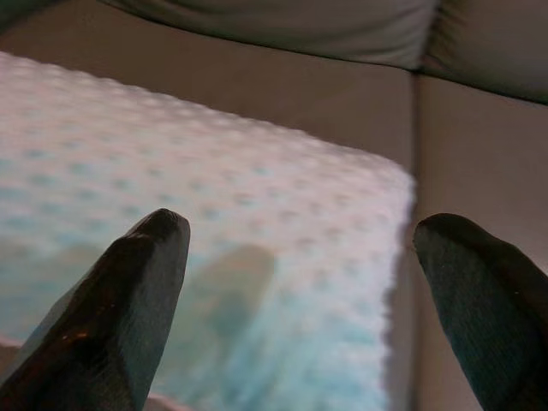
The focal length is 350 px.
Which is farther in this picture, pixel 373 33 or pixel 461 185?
pixel 373 33

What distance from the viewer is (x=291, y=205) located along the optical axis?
7.13 inches

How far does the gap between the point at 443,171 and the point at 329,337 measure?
0.32m

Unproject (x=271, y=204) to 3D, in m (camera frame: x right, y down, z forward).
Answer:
(-0.002, 0.001, 0.179)

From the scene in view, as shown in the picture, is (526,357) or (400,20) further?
(400,20)

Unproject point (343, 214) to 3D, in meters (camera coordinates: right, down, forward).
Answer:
(0.037, 0.006, 0.185)

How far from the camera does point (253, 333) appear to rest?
0.14 meters

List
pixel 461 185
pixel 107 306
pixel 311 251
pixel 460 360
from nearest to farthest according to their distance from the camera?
pixel 107 306
pixel 460 360
pixel 311 251
pixel 461 185

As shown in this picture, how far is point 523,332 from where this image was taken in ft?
0.21

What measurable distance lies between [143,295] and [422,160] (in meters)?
0.40

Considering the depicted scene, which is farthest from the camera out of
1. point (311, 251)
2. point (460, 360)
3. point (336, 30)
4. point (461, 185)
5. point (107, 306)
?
point (336, 30)

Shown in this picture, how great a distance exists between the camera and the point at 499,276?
0.226 ft

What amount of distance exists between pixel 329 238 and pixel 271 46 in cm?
38.0

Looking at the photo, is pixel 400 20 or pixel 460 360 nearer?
pixel 460 360

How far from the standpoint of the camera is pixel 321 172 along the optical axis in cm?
20.2

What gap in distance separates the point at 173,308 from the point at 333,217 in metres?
0.11

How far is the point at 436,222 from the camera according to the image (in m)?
0.10

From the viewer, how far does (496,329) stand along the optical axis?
71 millimetres

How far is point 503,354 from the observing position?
6.9 centimetres

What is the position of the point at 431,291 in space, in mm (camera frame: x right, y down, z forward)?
(45, 25, 98)

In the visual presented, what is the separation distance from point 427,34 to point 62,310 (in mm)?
535

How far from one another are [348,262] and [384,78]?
39.1 cm

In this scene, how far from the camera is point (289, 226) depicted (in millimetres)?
171
